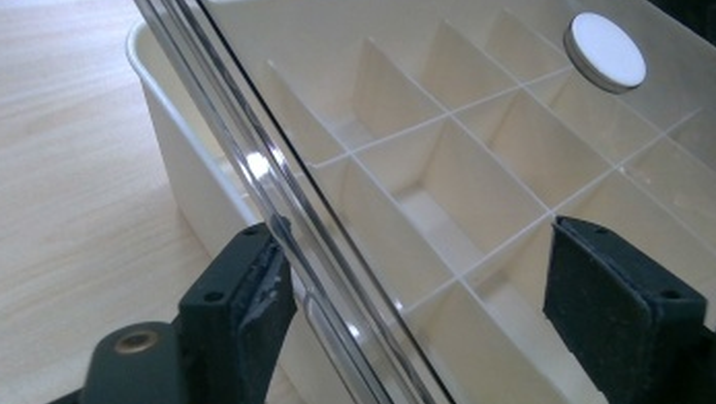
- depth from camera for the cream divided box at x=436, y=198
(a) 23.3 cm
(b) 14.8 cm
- (a)
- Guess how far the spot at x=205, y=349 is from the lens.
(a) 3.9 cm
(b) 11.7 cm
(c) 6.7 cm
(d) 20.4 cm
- (c)
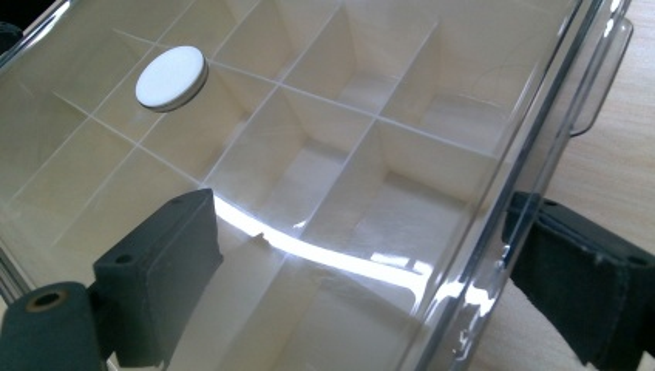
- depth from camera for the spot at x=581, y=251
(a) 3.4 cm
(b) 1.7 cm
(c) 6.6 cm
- (c)
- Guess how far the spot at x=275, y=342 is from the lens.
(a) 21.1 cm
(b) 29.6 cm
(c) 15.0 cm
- (c)
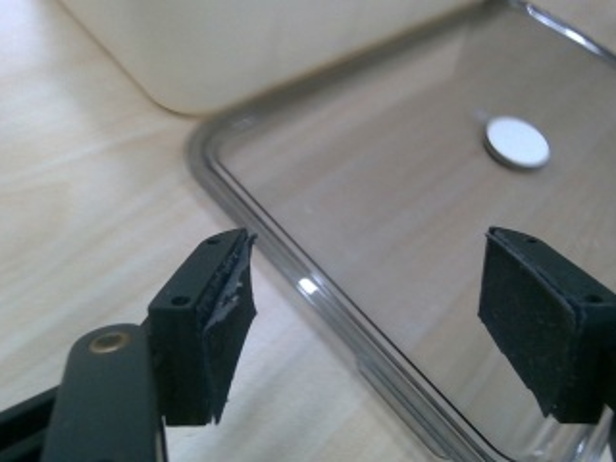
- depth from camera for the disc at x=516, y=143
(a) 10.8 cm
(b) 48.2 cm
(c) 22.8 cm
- (c)
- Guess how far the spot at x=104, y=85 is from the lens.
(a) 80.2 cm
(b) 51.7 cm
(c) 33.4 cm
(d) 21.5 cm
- (d)
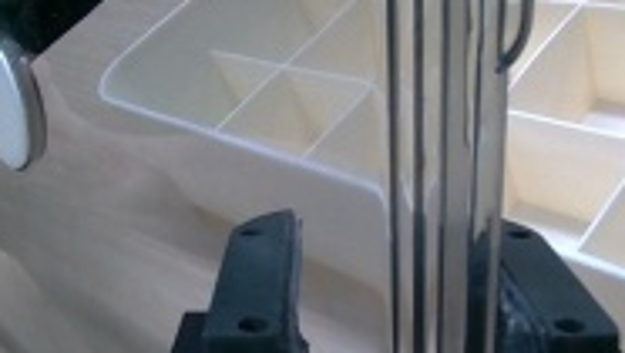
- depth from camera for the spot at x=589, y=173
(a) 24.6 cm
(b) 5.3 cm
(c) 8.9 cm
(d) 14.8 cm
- (a)
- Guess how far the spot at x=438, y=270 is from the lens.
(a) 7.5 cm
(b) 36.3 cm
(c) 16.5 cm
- (a)
